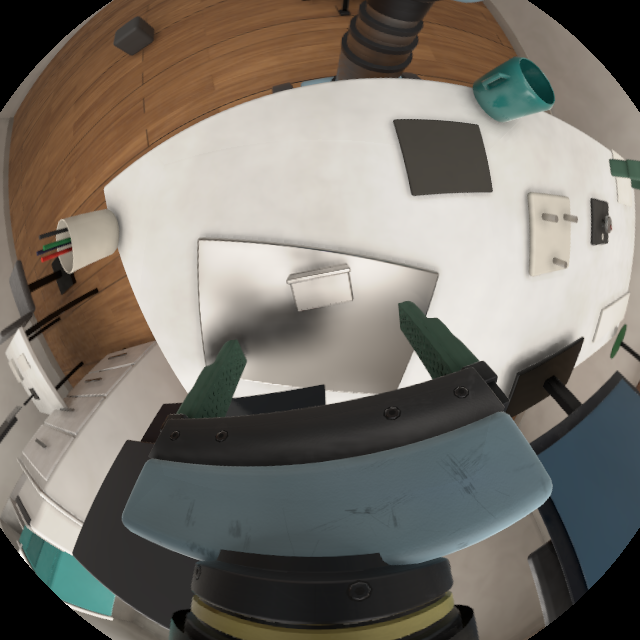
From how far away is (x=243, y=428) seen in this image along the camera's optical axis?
2.42 inches

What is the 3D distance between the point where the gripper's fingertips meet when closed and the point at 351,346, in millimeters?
253

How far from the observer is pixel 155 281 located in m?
0.35

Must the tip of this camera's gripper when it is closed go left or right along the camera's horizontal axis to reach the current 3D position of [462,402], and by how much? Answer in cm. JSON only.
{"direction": "right", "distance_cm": 3.9}

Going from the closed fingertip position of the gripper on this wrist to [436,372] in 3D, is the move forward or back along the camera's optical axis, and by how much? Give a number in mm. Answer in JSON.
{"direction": "back", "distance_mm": 59}

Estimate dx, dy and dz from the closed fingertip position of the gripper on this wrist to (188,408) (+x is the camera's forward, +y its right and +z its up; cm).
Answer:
(-6.0, -6.2, -3.3)

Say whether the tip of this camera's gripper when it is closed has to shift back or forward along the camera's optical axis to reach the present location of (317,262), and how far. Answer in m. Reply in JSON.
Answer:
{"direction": "forward", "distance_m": 0.181}

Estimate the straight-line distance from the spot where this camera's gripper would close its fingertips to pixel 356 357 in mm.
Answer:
270

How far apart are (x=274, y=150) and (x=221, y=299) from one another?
250 mm

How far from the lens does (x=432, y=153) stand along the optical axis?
25.9 centimetres

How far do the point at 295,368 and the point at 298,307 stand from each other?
0.13 metres

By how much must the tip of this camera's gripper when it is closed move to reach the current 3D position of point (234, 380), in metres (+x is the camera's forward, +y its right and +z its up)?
(-0.018, -0.053, -0.029)

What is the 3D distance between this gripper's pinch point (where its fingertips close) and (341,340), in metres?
0.24

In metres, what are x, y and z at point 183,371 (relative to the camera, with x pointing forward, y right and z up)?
(0.436, -0.301, -0.113)

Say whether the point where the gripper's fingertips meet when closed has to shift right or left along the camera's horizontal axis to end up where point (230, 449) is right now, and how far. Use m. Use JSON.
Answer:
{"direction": "left", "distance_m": 0.024}

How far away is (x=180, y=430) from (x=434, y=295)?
404 millimetres

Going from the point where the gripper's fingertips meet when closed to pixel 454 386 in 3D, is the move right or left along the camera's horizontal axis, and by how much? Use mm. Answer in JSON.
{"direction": "right", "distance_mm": 40}

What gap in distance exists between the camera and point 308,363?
0.41 metres

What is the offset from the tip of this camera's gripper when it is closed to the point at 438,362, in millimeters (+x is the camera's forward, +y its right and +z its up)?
(-61, 54, -9)

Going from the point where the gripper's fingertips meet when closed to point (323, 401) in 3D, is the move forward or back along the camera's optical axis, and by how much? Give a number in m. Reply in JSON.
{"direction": "forward", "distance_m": 0.158}
